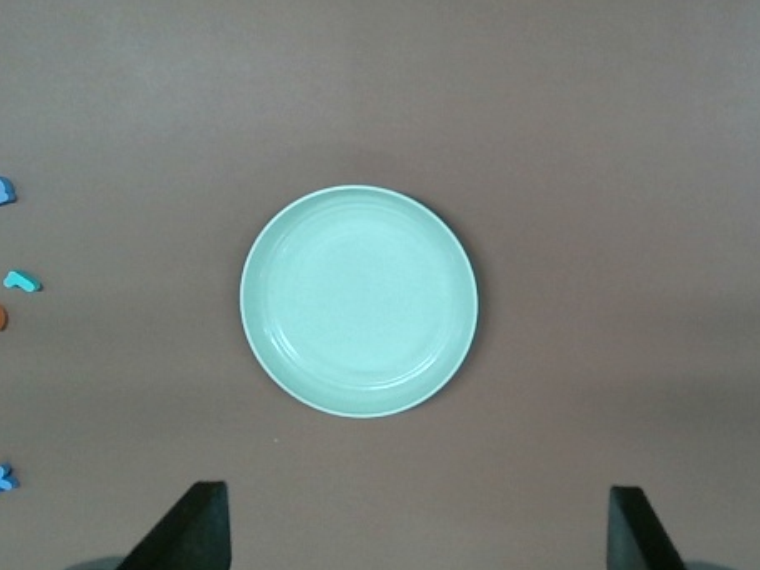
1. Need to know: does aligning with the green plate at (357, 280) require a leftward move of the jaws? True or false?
True
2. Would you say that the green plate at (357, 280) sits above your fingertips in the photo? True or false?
True.
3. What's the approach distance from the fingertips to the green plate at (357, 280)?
It's 16 inches.
